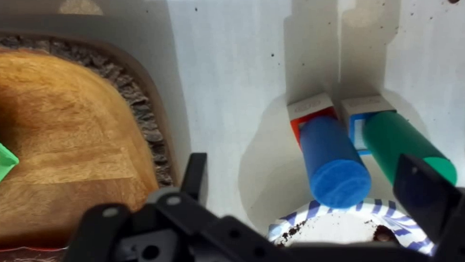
The blue cylinder has a width of 3 centimeters.
In the real scene, the small box located at (315, 106) and the wooden tray located at (52, 110) are separated by 18 centimeters, point to point.
The camera is separated from the small box located at (315, 106) by 23 centimeters.
